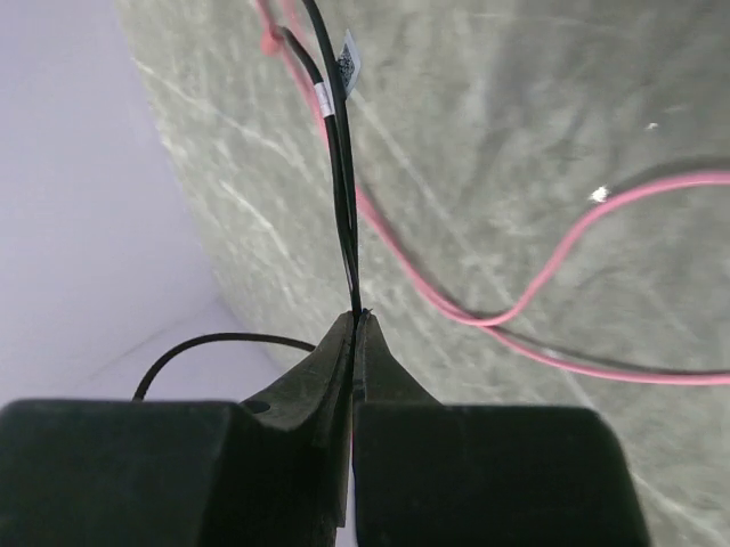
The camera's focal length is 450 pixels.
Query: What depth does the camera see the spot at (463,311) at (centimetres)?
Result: 28.5 cm
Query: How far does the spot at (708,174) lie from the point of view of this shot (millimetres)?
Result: 140 mm
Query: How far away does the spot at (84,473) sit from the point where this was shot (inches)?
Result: 1.2 in
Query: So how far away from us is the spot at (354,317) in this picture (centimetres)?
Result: 14.0 cm
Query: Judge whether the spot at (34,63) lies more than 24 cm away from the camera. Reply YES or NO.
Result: YES
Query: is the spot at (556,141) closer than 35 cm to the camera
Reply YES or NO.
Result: YES
